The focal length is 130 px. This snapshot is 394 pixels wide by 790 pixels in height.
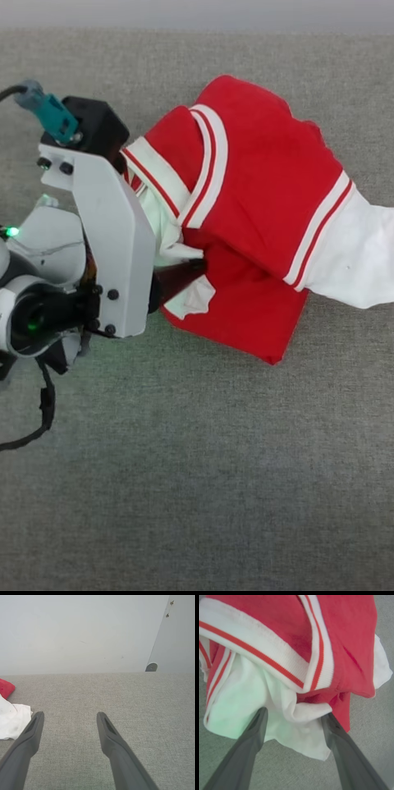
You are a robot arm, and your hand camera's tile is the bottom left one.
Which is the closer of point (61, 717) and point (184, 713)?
point (61, 717)

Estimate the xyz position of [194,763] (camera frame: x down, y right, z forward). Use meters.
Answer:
(0.091, 0.124, 0.196)

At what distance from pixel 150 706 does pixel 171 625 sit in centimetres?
40.7

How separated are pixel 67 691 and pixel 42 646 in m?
0.290

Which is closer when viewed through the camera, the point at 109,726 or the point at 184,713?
the point at 109,726

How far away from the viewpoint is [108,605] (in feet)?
1.395

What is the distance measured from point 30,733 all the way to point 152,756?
17.2 cm

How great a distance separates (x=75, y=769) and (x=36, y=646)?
452 millimetres

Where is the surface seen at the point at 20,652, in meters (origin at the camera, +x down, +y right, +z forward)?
(-0.156, -0.298, 0.472)

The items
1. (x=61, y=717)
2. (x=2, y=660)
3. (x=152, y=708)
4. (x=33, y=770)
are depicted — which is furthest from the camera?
(x=2, y=660)

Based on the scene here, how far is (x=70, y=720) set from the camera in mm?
223

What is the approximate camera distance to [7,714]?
17.4 centimetres

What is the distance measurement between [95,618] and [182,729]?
387 millimetres

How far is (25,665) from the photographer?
0.507 metres

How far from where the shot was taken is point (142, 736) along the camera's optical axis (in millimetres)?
216

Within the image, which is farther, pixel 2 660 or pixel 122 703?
pixel 2 660

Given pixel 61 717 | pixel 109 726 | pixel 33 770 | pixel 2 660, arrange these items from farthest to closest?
pixel 2 660, pixel 61 717, pixel 33 770, pixel 109 726

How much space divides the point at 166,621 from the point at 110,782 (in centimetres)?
54.9

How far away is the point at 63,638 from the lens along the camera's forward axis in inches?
18.32

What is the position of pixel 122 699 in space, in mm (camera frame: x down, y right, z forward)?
(14, 46, 279)

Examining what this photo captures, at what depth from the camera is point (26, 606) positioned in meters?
0.384

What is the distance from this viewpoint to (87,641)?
0.484m

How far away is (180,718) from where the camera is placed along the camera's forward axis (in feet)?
0.834
